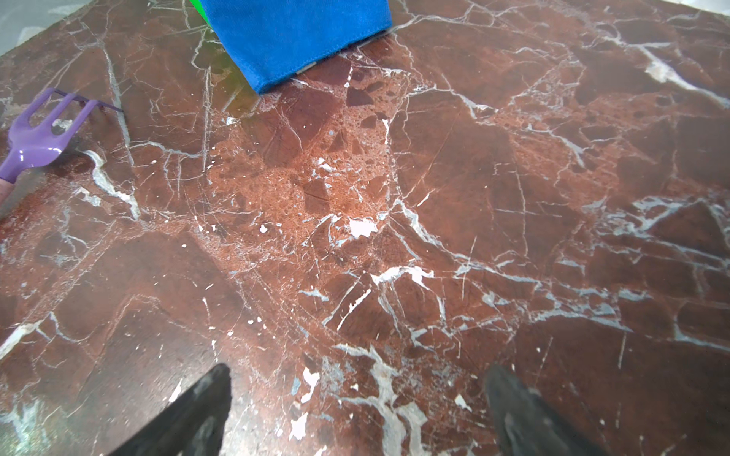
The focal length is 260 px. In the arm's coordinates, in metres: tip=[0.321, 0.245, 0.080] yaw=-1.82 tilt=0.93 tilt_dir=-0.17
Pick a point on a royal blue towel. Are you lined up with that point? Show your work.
Royal blue towel: pixel (277, 35)
Where the gripper would land if lowered straight down: (365, 372)
Gap right in the image ≈ -0.076 m
Gap up in the image ≈ 0.273 m
Image right, in the arm's axes = (cos(yaw), sin(yaw)) = (cos(-1.82), sin(-1.82)) = (-0.247, -0.969)
Image up, in the arm's axes = (-sin(yaw), cos(yaw)) = (0.969, -0.247)
Move = gap right × image right + gap up × image up = -0.076 × (-0.247, -0.969) + 0.273 × (0.969, -0.247) = (0.283, 0.006) m
Target = tip + move = (0.321, 0.245) + (0.283, 0.006) = (0.604, 0.251) m
Length of the move = √(0.283² + 0.006²) = 0.283 m
Lined up (within 0.02 m)? 0.283 ≥ 0.02, so no
